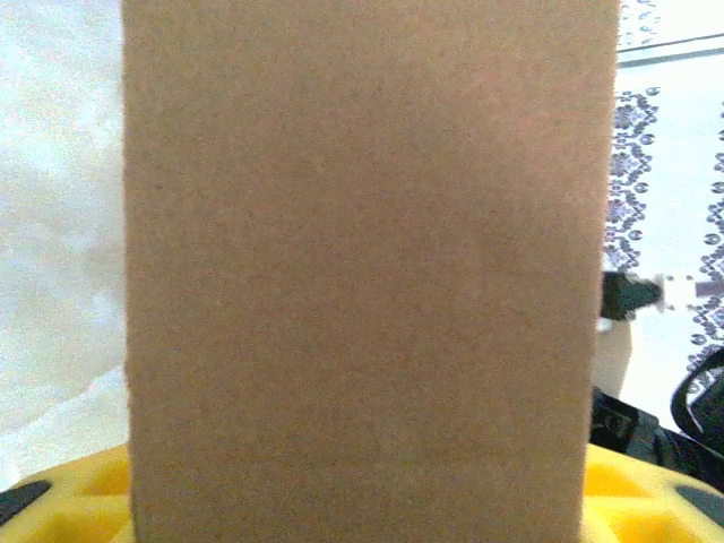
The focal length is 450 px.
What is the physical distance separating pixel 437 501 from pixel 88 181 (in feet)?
0.41

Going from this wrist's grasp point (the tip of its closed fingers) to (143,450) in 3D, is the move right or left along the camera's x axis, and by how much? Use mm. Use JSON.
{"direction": "left", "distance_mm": 24}

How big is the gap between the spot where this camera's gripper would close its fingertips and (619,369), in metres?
0.17

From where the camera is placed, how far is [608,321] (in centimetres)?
20.4

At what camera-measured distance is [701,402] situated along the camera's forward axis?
0.22 metres

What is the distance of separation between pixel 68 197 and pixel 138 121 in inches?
3.80

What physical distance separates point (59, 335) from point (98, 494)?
0.08m

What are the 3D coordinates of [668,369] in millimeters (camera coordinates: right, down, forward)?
(383, 115, 538)

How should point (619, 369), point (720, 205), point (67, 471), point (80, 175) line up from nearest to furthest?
point (67, 471), point (80, 175), point (619, 369), point (720, 205)

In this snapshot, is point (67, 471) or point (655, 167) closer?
point (67, 471)

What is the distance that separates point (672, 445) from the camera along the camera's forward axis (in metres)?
0.22

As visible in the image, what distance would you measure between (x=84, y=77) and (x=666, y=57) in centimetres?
62.7

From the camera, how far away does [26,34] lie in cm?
11.1

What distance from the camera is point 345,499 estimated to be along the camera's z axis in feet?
0.16

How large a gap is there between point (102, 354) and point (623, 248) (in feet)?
1.99

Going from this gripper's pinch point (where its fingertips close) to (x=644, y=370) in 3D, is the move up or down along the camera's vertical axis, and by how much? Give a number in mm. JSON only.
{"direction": "down", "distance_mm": 85}

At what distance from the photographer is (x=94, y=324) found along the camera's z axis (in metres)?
0.13

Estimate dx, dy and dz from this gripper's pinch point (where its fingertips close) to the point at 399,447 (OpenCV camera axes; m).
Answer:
(0.004, -0.015, -0.044)

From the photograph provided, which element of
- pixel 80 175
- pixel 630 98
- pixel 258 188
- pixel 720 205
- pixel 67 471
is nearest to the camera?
pixel 258 188

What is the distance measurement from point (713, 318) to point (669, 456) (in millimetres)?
408

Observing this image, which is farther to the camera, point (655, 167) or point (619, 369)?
point (655, 167)

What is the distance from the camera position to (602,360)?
202 millimetres

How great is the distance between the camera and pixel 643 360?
0.55 metres

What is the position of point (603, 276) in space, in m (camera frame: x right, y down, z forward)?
(0.116, 0.001, 0.206)

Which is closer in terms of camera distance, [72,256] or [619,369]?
[72,256]

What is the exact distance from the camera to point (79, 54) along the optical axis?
0.398ft

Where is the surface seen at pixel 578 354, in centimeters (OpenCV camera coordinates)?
(2.5, 0.9, 5.0)
